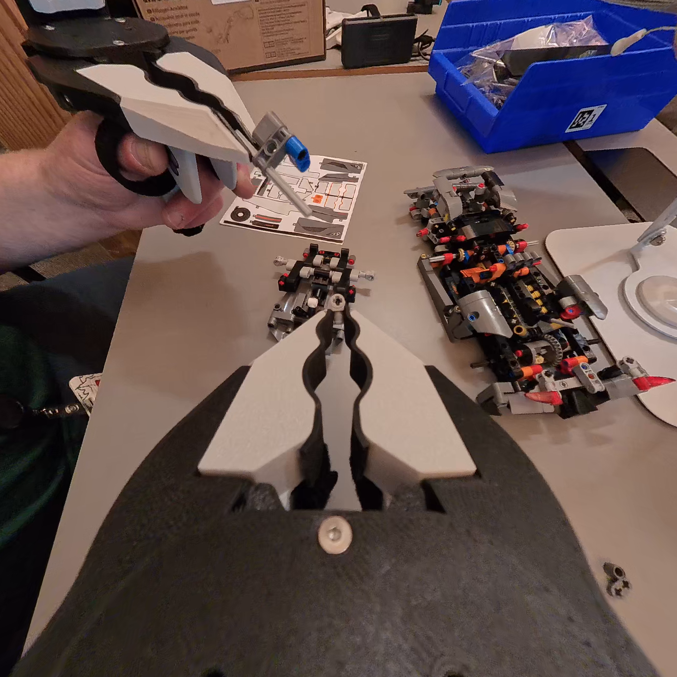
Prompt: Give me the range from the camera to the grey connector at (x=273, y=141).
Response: 13.3 cm

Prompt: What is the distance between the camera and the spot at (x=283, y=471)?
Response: 6.7 cm

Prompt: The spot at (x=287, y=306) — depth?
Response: 27.7 cm

